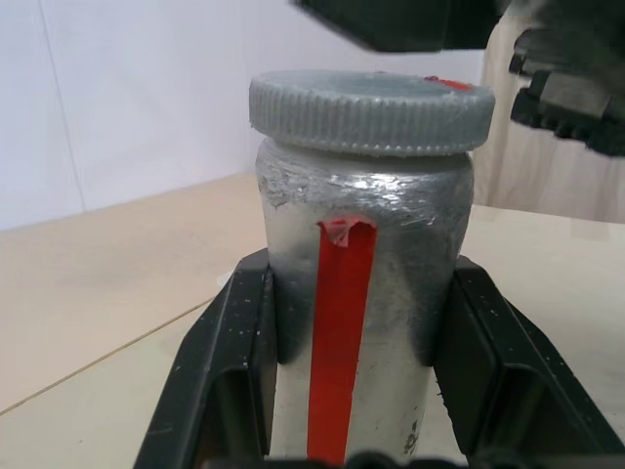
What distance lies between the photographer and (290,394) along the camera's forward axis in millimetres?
87

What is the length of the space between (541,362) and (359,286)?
1.26 inches

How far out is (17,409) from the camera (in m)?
0.23

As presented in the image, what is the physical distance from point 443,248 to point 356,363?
0.03 meters

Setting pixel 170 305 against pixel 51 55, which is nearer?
pixel 170 305

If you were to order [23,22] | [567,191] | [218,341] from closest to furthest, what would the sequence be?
[218,341]
[23,22]
[567,191]

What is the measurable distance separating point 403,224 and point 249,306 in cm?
3.1

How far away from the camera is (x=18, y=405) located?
0.23 meters

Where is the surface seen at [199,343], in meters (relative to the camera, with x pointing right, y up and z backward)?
(-0.019, -0.018, -0.064)

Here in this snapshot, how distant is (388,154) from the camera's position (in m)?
0.06

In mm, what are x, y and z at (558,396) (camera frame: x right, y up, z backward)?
(38, -25, -59)

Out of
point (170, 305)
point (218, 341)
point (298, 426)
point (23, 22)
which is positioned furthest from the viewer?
point (23, 22)

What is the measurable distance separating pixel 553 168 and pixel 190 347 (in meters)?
0.97

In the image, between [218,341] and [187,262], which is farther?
[187,262]

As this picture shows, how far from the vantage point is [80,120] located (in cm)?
59.9

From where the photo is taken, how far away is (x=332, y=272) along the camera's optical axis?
6.7 cm

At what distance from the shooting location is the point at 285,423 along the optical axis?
0.09 meters

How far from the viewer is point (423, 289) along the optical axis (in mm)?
71

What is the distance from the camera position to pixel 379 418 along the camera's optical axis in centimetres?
8.3

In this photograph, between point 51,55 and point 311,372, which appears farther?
point 51,55

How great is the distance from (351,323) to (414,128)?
3.6 cm

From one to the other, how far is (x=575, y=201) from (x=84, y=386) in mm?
953

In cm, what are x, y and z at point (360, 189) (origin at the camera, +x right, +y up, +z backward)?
(0.8, 0.8, -6.3)
